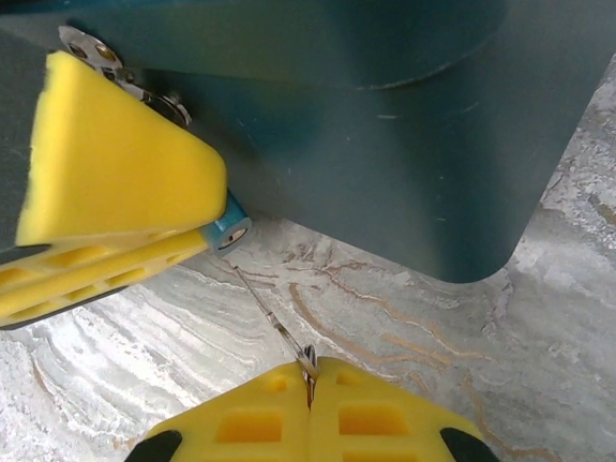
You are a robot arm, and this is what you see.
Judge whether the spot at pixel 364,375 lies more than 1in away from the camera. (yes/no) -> yes
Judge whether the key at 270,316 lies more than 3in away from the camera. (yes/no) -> yes
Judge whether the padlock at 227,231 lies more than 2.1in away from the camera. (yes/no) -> yes
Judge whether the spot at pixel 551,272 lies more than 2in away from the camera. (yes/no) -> yes
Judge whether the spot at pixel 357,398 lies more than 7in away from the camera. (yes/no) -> no
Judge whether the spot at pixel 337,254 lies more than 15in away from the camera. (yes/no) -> no
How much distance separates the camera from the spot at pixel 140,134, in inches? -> 3.1in
